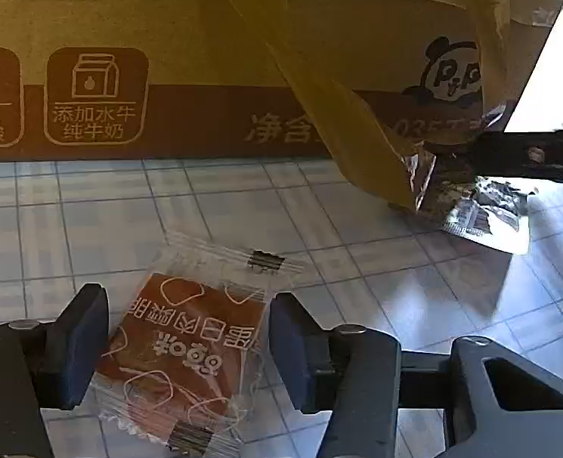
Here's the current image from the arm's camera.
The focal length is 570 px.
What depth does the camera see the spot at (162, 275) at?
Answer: 7.2 in
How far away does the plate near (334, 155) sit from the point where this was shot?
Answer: No plate in view, so I can't say.
